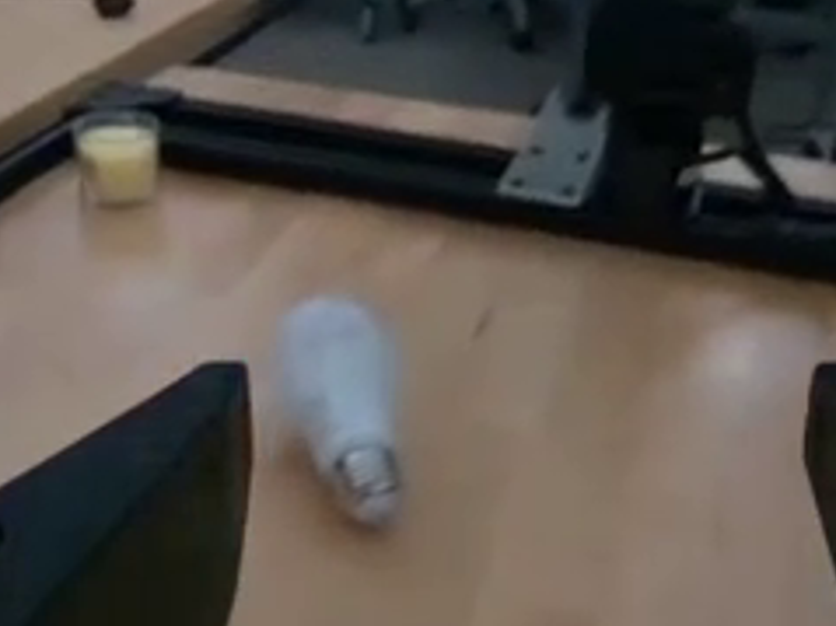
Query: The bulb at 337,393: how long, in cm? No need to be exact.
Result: close to 9cm
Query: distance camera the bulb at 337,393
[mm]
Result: 458mm or so.
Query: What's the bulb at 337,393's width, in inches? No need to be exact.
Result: It's about 2in across.
